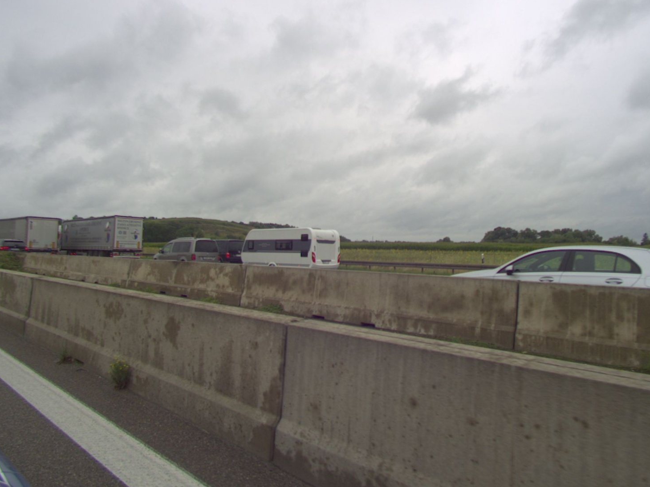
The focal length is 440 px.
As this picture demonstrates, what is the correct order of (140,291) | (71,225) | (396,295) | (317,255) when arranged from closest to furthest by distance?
(396,295) < (140,291) < (317,255) < (71,225)

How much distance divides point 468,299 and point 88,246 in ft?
145

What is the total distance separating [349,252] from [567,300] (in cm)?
1898

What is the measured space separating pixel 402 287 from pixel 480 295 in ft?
4.17

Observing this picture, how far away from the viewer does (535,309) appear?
18.4 ft

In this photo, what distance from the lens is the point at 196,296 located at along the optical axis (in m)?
11.0

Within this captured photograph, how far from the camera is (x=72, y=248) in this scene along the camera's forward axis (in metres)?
46.1

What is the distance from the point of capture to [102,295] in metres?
12.7

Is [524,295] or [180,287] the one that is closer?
[524,295]

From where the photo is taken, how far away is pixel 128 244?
1541 inches

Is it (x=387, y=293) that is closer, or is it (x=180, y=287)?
(x=387, y=293)

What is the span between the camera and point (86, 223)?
43.5 metres

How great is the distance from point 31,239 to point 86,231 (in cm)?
438

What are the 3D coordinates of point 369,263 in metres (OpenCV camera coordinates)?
(2.84, 1.26, 28.31)

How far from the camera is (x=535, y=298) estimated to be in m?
5.63

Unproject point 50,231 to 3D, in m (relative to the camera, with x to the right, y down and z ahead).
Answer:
(-25.11, -1.13, 41.73)

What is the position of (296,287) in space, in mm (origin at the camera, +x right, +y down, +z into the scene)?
(-554, 826, 8691)

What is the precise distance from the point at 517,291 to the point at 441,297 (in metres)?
1.15

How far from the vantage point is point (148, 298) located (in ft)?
38.7

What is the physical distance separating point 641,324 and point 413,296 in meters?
2.94

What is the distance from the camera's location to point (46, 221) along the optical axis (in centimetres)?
4150

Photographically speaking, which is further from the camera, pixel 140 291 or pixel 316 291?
pixel 140 291

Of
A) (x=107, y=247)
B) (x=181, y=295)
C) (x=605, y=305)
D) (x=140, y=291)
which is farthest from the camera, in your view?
(x=107, y=247)
